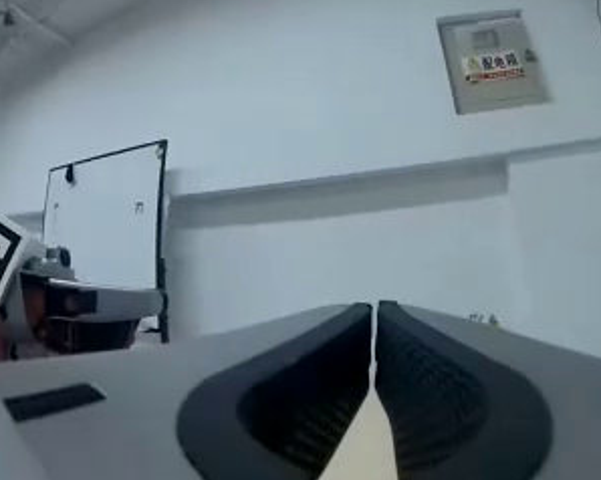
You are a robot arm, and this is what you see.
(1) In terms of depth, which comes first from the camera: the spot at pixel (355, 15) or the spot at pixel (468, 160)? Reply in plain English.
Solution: It's the spot at pixel (468, 160).
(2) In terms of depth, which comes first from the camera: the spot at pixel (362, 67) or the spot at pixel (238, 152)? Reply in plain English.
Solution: It's the spot at pixel (362, 67).
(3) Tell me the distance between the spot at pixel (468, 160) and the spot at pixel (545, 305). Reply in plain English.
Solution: ~2.4 ft
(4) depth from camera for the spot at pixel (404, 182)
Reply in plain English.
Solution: I'd say 4.5 ft.
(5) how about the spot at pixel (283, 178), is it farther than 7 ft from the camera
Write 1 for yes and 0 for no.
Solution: 0
